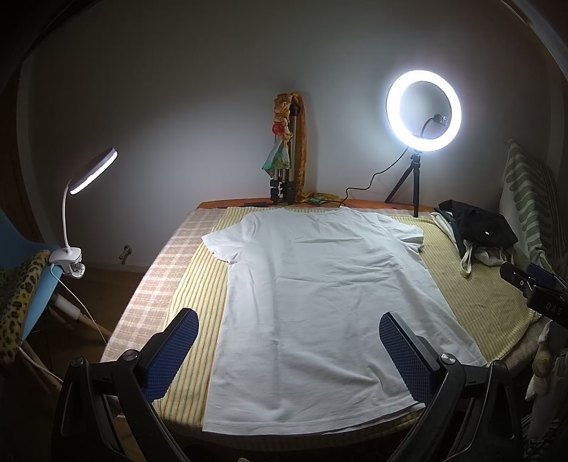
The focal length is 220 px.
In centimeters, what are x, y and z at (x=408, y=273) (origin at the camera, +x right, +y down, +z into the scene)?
(25.0, 5.9, 39.2)

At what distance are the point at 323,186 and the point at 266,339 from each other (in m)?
0.546

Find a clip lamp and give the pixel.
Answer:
[88,174]

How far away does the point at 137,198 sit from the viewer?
716 mm

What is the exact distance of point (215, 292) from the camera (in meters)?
0.366

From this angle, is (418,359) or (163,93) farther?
(163,93)

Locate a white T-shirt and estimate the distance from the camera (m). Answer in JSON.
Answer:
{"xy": [319, 302], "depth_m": 0.341}

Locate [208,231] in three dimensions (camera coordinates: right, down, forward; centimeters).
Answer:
(-20.7, -3.5, 54.8)

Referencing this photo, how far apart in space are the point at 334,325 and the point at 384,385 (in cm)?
11.9

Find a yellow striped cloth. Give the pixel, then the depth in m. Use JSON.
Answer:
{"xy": [198, 305], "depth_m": 0.340}

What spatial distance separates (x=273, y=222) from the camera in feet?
1.810

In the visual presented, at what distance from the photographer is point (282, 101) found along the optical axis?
1.612 feet

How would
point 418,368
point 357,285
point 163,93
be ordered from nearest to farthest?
point 418,368 → point 357,285 → point 163,93

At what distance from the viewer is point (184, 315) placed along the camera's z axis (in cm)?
9.3

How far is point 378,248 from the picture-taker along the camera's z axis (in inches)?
17.91

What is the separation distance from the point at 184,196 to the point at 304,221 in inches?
18.14

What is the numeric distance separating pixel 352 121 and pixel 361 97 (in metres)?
0.085

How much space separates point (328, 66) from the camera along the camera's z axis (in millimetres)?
468

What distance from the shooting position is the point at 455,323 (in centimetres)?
26.6

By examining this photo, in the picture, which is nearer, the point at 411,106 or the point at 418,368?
the point at 418,368
